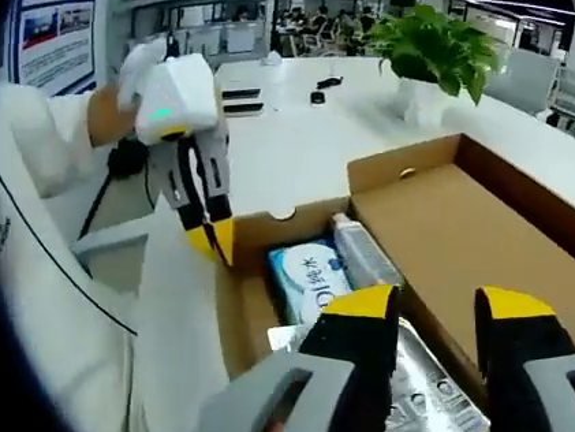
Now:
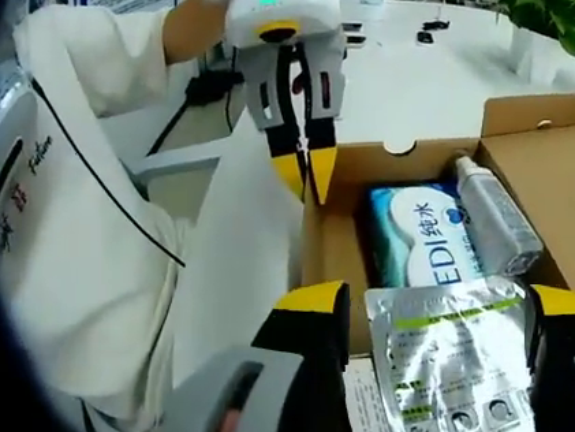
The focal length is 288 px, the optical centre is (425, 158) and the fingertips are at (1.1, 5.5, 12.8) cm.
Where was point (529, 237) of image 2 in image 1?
[390, 273]
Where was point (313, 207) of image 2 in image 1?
[224, 269]
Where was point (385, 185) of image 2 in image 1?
[280, 245]
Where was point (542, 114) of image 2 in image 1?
[404, 164]
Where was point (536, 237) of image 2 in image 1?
[396, 272]
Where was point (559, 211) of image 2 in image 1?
[419, 248]
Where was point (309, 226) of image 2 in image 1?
[224, 286]
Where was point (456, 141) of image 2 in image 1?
[329, 201]
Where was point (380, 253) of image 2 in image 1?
[282, 302]
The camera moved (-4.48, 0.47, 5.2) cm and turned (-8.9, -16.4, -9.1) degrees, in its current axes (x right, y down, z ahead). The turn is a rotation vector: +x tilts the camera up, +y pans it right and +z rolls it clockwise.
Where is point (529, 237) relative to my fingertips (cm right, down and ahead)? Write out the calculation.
Match in image 1: (390, 273)
Lens distortion: too large to triangulate
Depth by eye ≈ 17.4 cm
Right of the camera ≈ 6.7 cm
Down from the camera ≈ 5.1 cm
Offset = (right, down, depth) − fingertips = (6.7, 5.1, 17.4) − (1.1, 5.5, 12.8) = (5.6, -0.4, 4.6) cm
Would the fingertips close on that exact spot? no
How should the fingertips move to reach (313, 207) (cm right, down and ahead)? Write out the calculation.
Match in image 1: (224, 269)
Lens distortion: too large to triangulate
Depth by eye ≈ 21.2 cm
Right of the camera ≈ -8.8 cm
Down from the camera ≈ 3.8 cm
Offset = (right, down, depth) − fingertips = (-8.8, 3.8, 21.2) − (1.1, 5.5, 12.8) = (-9.9, -1.7, 8.4) cm
Would the fingertips close on that exact spot? no
